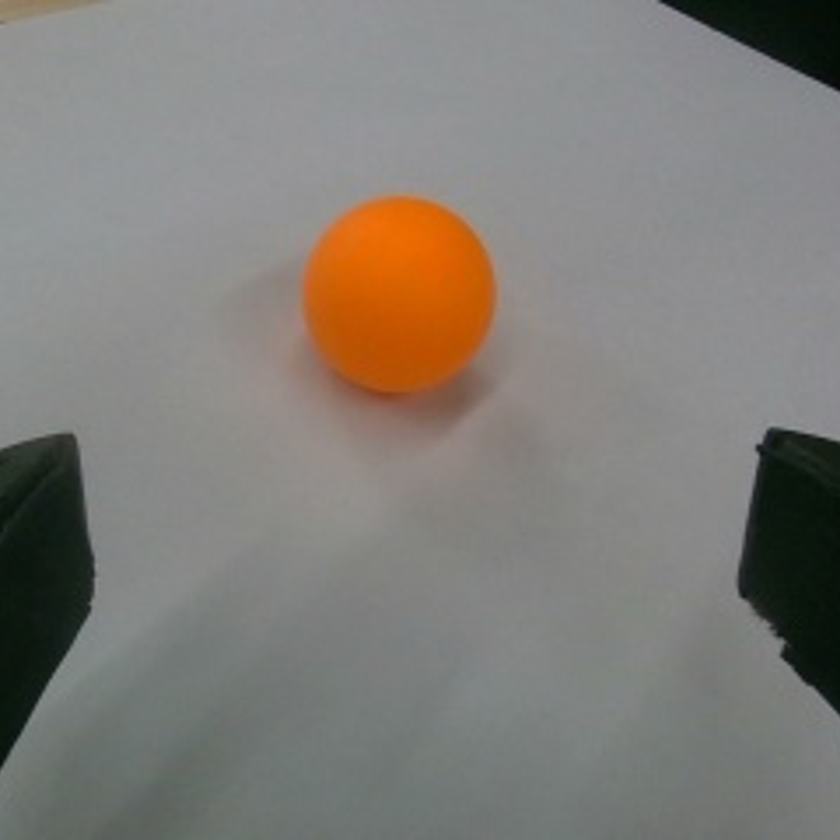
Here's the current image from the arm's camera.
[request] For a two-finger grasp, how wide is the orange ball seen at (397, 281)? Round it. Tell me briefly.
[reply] The real width of the orange ball seen at (397, 281) is roughly 4 centimeters.
